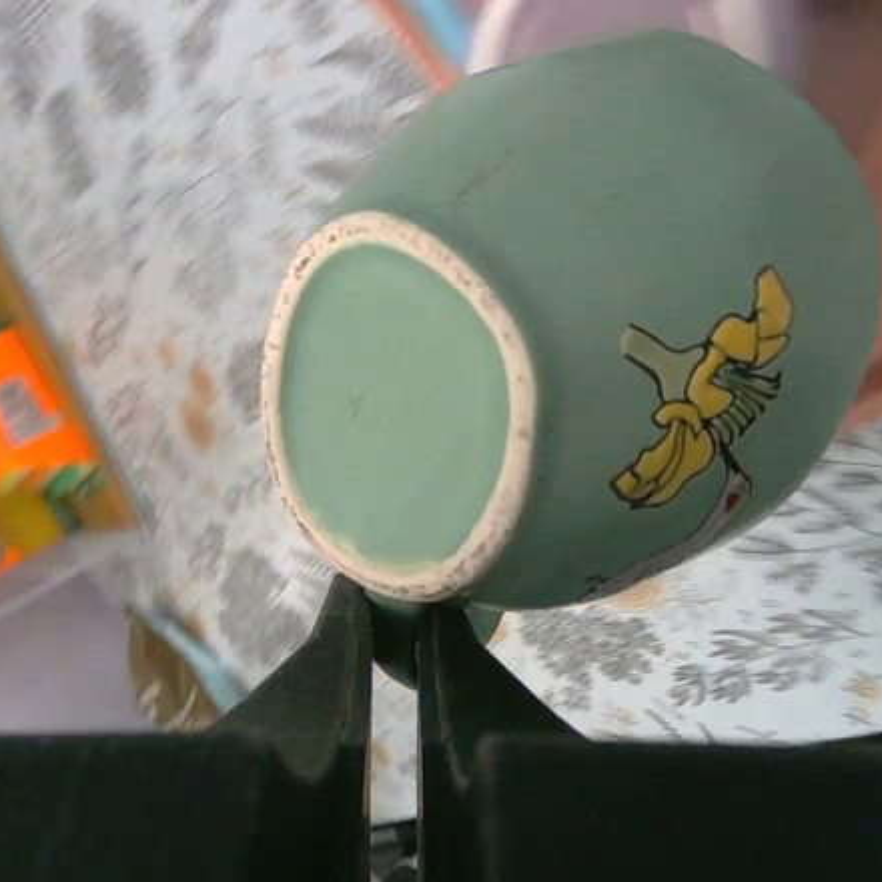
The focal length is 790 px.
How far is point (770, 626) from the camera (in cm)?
33.5
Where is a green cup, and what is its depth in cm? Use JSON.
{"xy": [572, 335], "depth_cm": 8.3}
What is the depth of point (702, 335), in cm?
9.0
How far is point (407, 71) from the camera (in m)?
0.324
